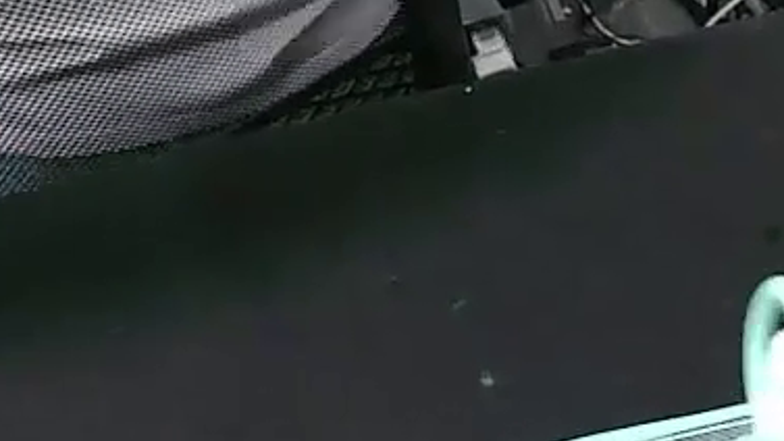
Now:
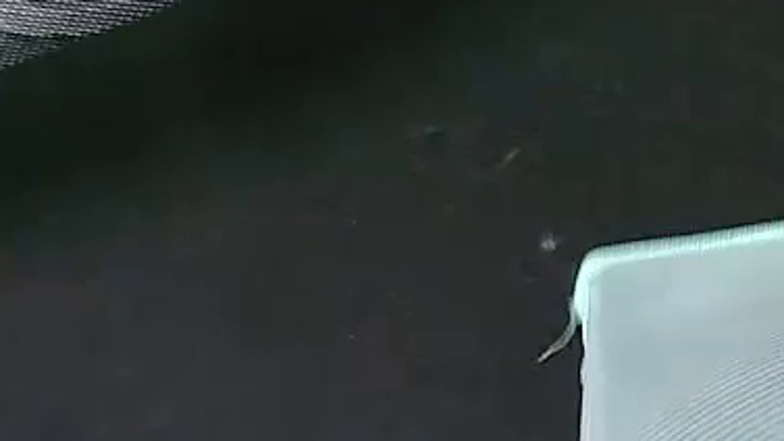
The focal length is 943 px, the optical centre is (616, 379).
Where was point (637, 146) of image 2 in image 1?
[563, 305]
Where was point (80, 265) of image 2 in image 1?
[70, 374]
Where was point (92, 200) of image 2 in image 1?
[85, 319]
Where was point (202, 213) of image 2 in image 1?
[186, 336]
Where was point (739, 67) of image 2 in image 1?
[648, 248]
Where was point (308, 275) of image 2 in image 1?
[277, 395]
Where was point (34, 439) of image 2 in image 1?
out of view
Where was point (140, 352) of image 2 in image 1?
out of view
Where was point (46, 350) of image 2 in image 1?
out of view
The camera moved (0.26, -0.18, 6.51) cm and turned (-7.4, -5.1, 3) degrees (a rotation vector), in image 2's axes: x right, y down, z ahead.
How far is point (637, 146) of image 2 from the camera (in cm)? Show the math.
In image 1: (563, 305)
Lens distortion: small
Without the rotation = (563, 305) rotated by (7.4, 5.1, -3) degrees = (640, 181)
Shift in y = 181 - 146 = 35 px
Pixels from centre = 181 - 379 = -198 px
Depth = (focal length * move down - pixels from centre * move ahead) / shift = (943 * (-0.18) - (-198) * 6.51) / 35 = (-169.74 - (-1288.98)) / 35 = 1119.24 / 35 = 32.0 cm
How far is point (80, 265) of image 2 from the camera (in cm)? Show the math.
In image 1: (70, 374)
Lens distortion: small
Without the rotation = (70, 374) rotated by (7.4, 5.1, -3) degrees = (171, 280)
Shift in x = 171 - 80 = 91 px
Pixels from centre = 171 - 616 = -445 px
Depth = (focal length * move right - pixels from centre * move ahead) / shift = (943 * 0.26 - (-445) * 6.51) / 91 = (245.18 - (-2896.95)) / 91 = 3142.13 / 91 = 34.5 cm
